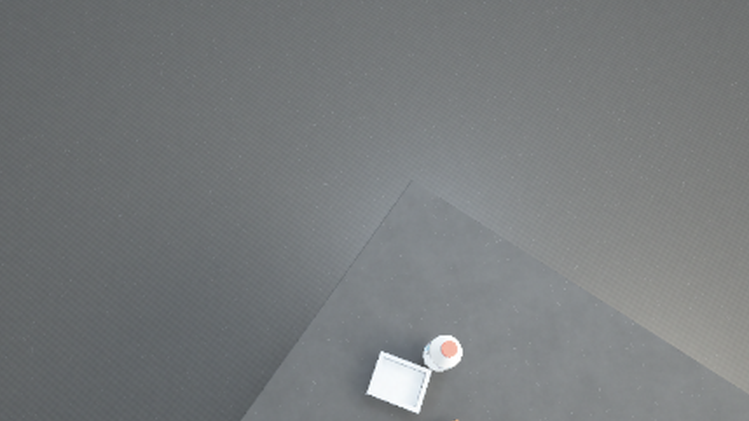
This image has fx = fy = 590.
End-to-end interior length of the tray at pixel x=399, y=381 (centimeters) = 9
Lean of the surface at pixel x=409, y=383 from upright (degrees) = 89
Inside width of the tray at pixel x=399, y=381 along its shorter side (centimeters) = 7
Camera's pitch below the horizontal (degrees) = 69
